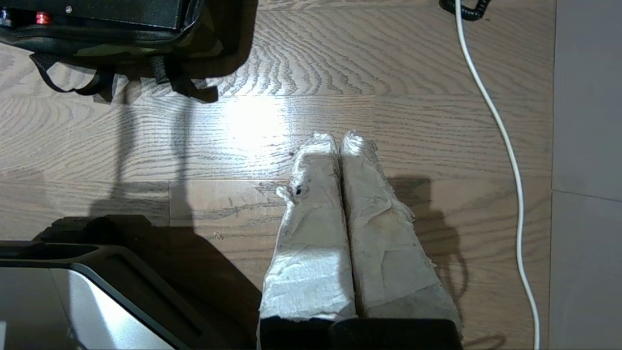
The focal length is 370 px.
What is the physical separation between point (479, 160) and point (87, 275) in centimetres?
52.3

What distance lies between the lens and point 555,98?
0.54 m

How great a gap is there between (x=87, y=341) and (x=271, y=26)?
0.47 m

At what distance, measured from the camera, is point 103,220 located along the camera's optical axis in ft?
1.83

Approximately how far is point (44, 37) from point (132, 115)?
164mm

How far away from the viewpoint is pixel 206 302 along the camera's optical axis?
0.59 metres

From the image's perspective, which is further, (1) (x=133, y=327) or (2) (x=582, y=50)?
(2) (x=582, y=50)

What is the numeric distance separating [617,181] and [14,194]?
0.86m

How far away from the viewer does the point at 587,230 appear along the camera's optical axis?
48.8 centimetres

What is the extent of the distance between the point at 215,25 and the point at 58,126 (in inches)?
12.93

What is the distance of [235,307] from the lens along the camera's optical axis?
589mm

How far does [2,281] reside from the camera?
33.6 centimetres

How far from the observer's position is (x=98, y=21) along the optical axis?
0.42m

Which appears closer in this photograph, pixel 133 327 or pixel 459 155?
pixel 133 327

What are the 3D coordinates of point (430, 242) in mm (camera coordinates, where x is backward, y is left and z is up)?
(-567, -184, -104)

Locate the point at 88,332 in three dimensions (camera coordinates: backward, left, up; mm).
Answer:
(-338, 208, -147)

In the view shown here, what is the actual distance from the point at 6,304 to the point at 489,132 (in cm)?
62.3

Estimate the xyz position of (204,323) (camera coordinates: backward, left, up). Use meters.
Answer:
(-0.409, 0.120, -0.166)

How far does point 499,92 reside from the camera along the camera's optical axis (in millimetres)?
549

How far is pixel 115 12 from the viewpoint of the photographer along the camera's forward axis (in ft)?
1.38
